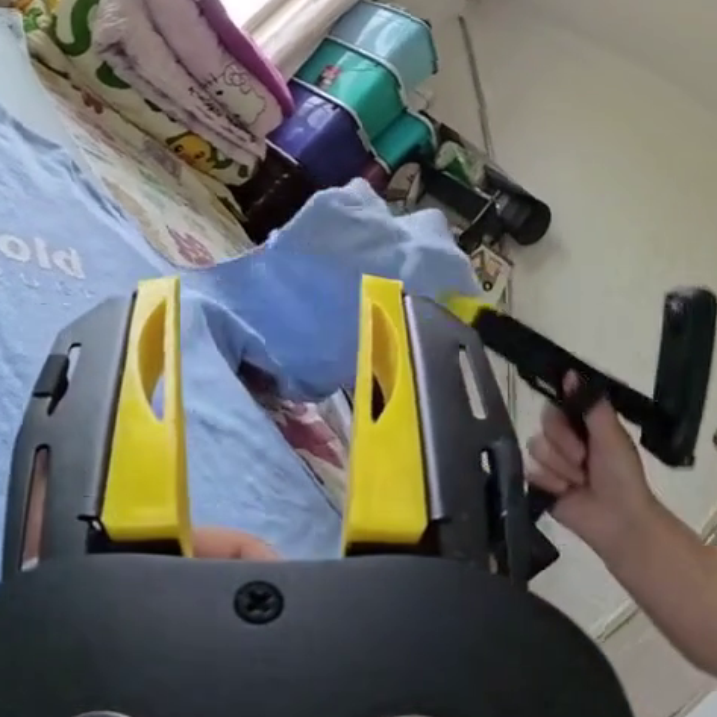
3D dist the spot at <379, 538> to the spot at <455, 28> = 3.50 m.
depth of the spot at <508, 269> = 2.25 m.
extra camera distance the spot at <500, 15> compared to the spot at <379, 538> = 2.35 m.
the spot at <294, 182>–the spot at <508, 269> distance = 1.25 m.
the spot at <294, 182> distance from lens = 1.74 m.
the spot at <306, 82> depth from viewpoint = 1.78 m.
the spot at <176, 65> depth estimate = 0.94 m.
